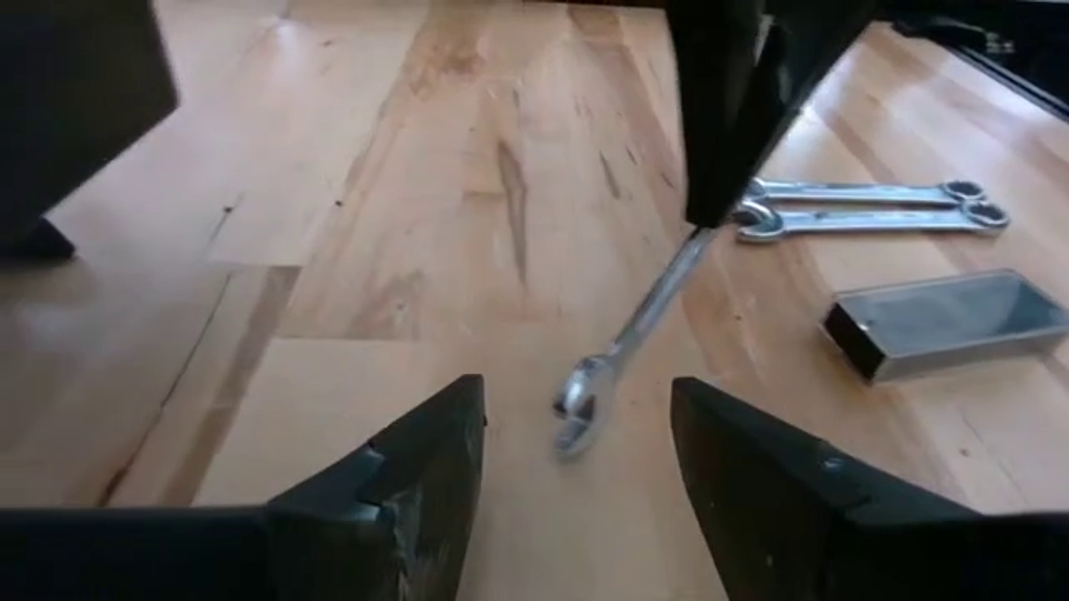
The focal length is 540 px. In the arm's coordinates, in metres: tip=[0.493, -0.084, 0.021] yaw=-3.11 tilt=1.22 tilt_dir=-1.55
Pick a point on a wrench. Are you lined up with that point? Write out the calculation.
Wrench: at (977, 217)
Where the gripper would land, going straight down: (577, 472)
Gap right in the image ≈ 0.161 m
Gap up in the image ≈ 0.111 m
Image right, in the arm's axes = (cos(yaw), sin(yaw)) = (cos(-3.11), sin(-3.11)) = (-1.000, -0.032)
Image up, in the arm's axes = (-sin(yaw), cos(yaw)) = (0.032, -1.000)
Move = gap right * image right + gap up * image up = 0.161 * (-1.000, -0.032) + 0.111 * (0.032, -1.000) = (-0.157, -0.116) m
Goal = tip + move = (0.493, -0.084) + (-0.157, -0.116) = (0.336, -0.200) m
Length of the move = sqrt((-0.157)^2 + (-0.116)^2) = 0.195 m
Lined up (within 0.02 m)? 0.195 >= 0.02, so no
